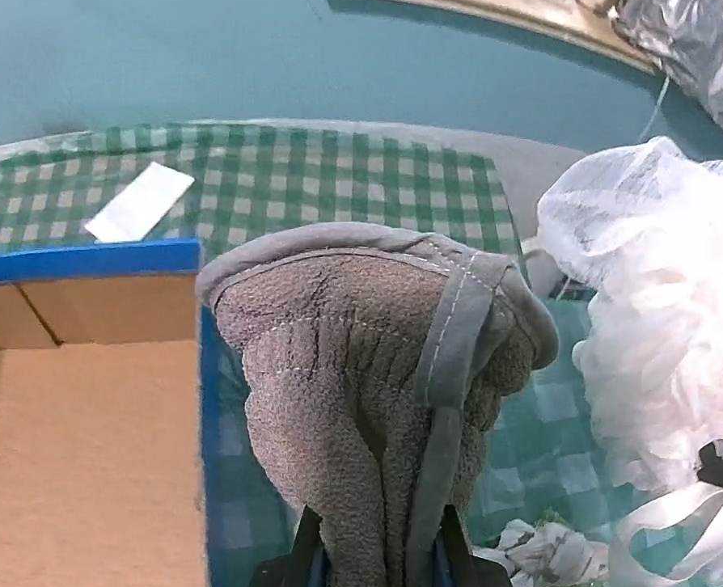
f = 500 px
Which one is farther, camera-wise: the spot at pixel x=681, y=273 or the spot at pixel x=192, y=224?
spot at pixel x=192, y=224
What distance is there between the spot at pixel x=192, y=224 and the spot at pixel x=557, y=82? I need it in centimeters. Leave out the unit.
72.6
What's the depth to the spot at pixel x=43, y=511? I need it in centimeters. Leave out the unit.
25.6
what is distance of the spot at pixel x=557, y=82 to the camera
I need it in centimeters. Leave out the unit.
86.1
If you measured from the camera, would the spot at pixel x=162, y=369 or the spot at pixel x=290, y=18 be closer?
spot at pixel x=162, y=369
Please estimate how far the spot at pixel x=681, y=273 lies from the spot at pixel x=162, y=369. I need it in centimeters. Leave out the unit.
31.2
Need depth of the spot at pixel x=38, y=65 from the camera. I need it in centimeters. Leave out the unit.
68.4
